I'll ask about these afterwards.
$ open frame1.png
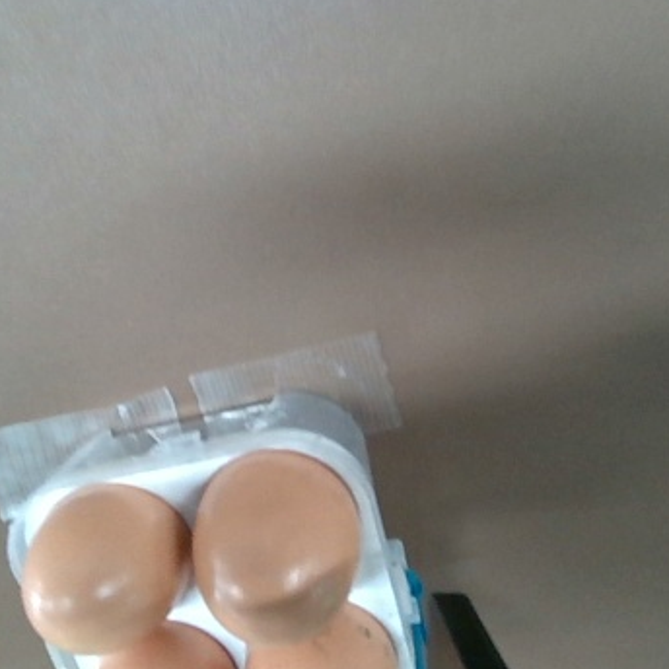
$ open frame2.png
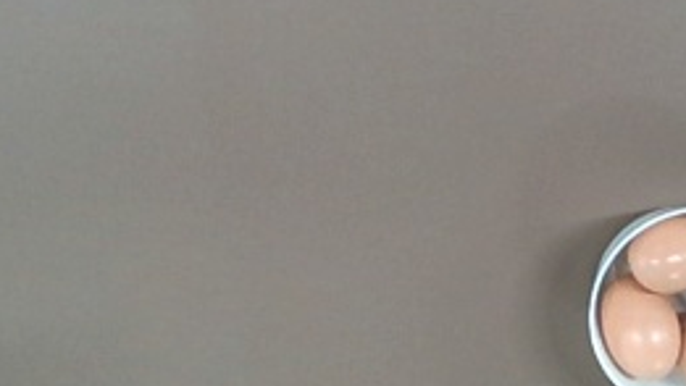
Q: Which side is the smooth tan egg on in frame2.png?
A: right
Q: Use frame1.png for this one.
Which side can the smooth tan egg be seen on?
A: left
